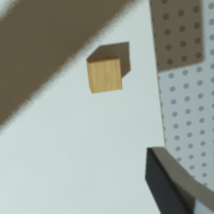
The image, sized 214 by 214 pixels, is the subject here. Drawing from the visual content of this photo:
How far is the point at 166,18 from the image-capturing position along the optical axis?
2.963 feet

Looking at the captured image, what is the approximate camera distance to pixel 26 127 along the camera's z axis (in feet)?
0.72

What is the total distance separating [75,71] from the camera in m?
0.21

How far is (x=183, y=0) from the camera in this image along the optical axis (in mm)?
894

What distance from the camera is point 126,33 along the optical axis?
0.21 metres

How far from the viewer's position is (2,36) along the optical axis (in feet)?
0.63

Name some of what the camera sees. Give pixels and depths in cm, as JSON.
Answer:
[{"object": "block", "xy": [105, 74], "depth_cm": 19.0}]

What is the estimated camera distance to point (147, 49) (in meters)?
0.22

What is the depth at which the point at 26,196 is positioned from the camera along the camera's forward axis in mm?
244

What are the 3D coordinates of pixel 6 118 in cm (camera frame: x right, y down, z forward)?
(-9.7, 1.1, 21.4)

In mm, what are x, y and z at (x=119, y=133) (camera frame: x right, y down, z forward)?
(11, 27, 237)

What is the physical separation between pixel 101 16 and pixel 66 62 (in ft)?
0.16
